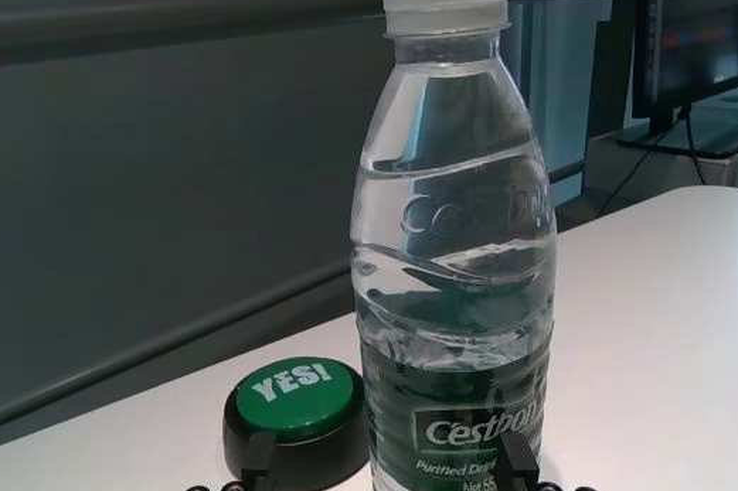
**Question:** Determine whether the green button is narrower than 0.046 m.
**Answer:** no

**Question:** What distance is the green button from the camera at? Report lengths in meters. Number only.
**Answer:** 0.287

